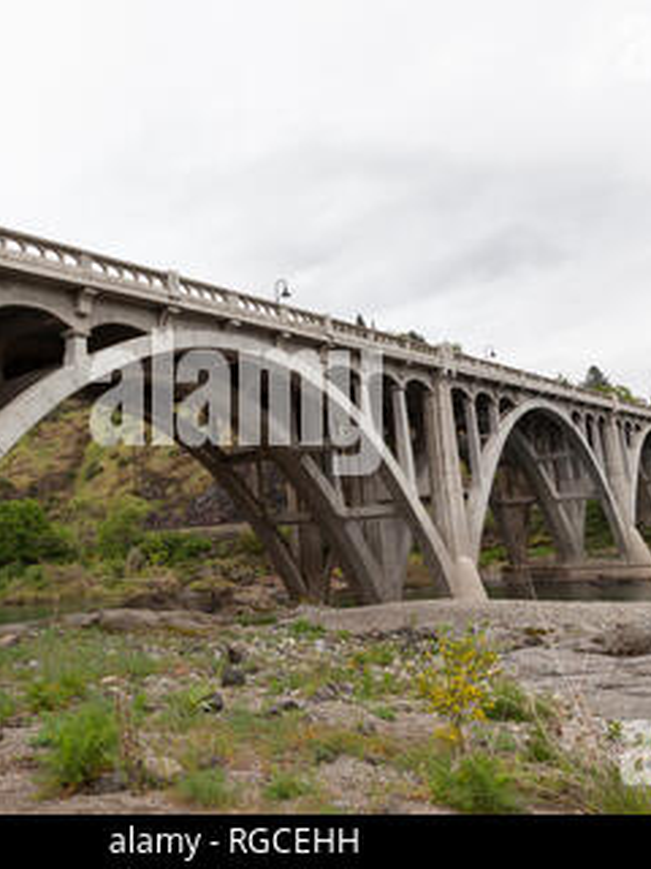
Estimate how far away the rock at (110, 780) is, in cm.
501.2
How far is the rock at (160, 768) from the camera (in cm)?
524.2
